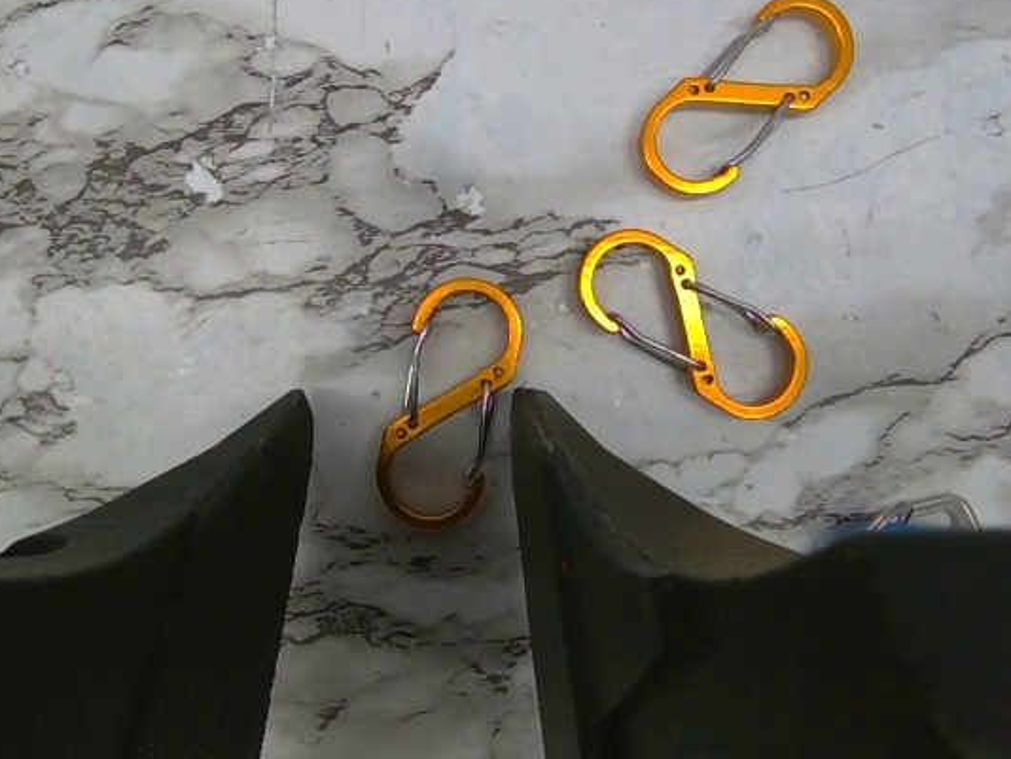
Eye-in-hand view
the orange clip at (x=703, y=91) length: 51mm
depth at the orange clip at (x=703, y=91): 150mm
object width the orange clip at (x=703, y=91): 18mm
